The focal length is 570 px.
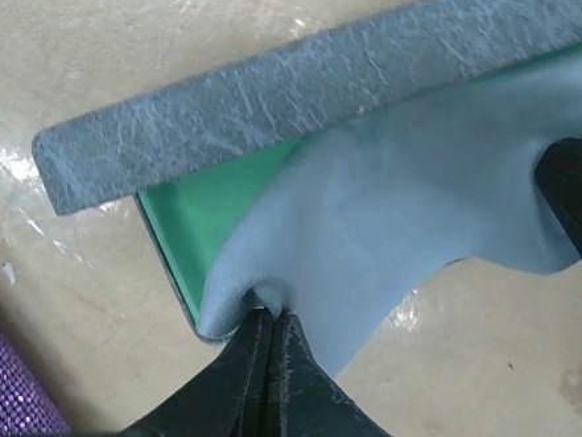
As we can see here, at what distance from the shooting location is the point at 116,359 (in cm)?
21.0

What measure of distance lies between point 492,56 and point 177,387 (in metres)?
0.164

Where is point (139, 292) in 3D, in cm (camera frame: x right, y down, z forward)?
(-5.4, 2.7, 20.4)

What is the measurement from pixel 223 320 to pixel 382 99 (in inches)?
2.43

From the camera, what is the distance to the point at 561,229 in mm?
148

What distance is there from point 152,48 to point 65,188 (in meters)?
0.087

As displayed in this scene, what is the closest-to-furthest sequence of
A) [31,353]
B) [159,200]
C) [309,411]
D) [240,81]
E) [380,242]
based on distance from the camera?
[309,411], [240,81], [380,242], [159,200], [31,353]

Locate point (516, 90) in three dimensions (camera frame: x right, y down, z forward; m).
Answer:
(0.054, -0.030, 0.134)

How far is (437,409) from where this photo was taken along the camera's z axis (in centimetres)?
22.7

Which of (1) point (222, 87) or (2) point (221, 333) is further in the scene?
(2) point (221, 333)

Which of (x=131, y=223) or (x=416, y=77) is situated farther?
(x=131, y=223)

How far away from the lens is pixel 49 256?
19.8 centimetres

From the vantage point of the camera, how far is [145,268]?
202mm

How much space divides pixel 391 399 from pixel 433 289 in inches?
1.92

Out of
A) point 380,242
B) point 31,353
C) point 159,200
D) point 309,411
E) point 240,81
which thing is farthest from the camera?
point 31,353

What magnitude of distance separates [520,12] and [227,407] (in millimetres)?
88

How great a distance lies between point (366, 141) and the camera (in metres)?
0.155

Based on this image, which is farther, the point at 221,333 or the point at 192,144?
the point at 221,333

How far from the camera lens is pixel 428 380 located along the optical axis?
8.78 inches

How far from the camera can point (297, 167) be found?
14.9cm

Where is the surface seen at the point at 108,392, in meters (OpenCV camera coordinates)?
(-0.069, 0.066, 0.213)

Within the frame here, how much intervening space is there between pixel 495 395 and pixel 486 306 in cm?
4.0

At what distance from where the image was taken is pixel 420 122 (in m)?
0.149
